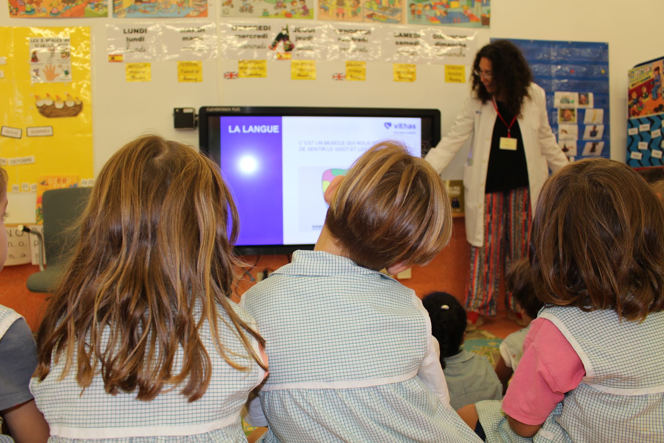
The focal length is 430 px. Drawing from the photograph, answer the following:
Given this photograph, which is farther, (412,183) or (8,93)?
(8,93)

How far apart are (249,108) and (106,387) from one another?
5.92ft

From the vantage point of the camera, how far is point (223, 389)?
0.65 metres

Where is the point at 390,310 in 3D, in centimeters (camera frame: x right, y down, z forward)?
(10, 15, 75)

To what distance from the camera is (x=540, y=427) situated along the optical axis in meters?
0.86

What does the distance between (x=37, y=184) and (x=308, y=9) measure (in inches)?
70.4

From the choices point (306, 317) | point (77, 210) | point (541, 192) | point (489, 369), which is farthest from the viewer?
point (77, 210)

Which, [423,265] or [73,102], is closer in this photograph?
[423,265]

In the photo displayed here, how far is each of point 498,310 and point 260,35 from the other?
214cm

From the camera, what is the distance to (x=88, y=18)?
2350mm

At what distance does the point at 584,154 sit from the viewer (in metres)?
2.73

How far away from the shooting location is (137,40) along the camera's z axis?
2.36 meters

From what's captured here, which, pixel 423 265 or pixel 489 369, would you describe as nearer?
pixel 423 265

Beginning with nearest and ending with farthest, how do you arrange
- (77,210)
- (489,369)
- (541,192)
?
(541,192)
(489,369)
(77,210)

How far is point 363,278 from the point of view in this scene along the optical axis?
30.0 inches

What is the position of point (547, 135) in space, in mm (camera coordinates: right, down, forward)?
(1202, -480, 2396)

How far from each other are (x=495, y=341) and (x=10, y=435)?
2.08 m

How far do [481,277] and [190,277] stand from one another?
6.84 feet

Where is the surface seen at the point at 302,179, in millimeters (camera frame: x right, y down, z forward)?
(-157, -221, 2275)

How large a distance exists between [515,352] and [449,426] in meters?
0.64

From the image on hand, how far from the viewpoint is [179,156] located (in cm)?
74

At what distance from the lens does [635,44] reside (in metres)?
2.77

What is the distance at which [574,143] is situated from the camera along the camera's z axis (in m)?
2.69
